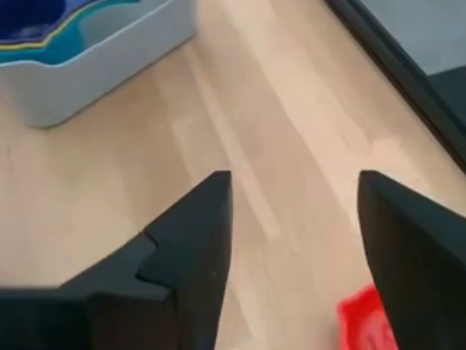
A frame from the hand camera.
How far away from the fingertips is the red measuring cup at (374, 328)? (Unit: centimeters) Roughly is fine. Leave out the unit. 19
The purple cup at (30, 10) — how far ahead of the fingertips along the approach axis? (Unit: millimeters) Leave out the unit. 301
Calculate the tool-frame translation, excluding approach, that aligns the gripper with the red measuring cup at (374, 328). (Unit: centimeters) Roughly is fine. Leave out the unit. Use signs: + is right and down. 6, 15
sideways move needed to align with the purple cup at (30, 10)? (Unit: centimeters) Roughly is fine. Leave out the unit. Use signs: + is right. -21
